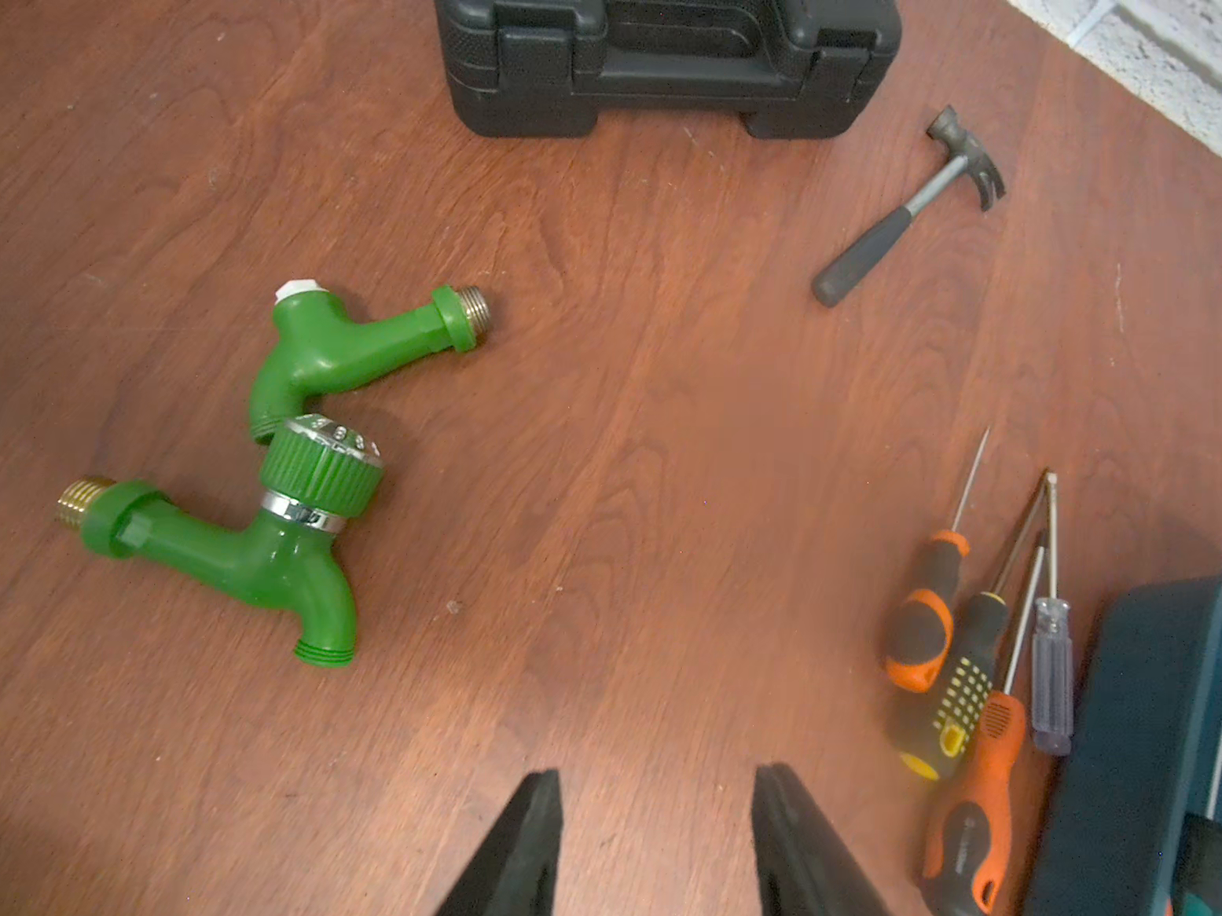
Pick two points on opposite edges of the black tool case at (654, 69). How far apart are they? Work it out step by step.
Physical size ~ 22.6 cm
Edge pixels: (445, 69), (886, 69)
Size in the image = 886 - 445 = 441 px
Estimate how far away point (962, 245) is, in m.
0.35
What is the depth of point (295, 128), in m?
0.26
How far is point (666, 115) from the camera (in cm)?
30.8
